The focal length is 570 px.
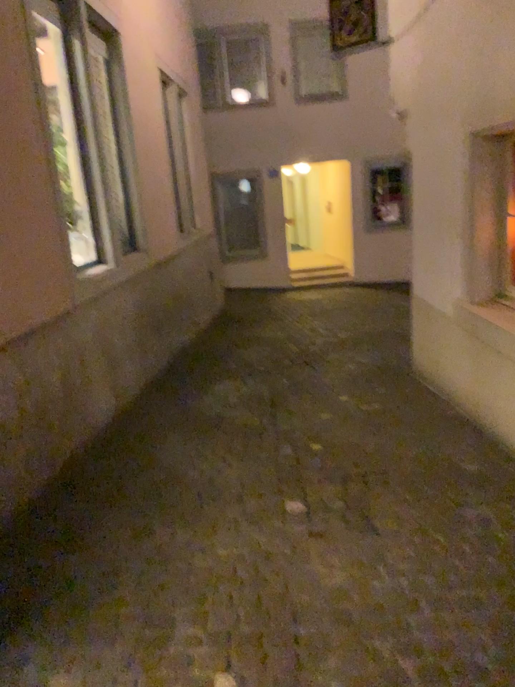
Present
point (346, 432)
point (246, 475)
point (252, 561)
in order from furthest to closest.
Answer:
point (346, 432) → point (246, 475) → point (252, 561)

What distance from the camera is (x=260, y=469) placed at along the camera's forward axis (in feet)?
11.0

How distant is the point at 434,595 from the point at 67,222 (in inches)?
127

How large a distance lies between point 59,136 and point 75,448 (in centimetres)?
209

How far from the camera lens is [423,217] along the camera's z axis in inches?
178

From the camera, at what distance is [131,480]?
329cm

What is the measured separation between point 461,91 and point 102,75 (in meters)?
2.96

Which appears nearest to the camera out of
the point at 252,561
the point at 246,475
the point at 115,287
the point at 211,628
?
the point at 211,628

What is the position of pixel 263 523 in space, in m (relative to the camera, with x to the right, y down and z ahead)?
(0.03, 0.88, 2.68)

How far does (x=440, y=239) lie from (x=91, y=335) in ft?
8.40

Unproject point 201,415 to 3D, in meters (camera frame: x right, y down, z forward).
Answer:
(-0.44, 0.63, 4.53)

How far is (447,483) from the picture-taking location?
2920 mm

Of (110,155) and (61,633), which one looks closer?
(61,633)

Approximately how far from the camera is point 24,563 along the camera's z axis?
2457 millimetres

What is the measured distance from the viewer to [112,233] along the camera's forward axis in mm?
4910

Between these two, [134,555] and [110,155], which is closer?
[134,555]

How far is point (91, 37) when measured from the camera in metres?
4.62

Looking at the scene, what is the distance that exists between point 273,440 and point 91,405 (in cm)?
125

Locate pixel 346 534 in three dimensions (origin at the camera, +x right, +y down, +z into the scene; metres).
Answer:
(0.39, 0.87, 2.51)

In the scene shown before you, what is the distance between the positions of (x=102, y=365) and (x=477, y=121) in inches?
115

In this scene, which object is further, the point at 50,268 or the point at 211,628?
the point at 50,268

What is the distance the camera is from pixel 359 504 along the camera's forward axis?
279 centimetres

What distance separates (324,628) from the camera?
1.91 m
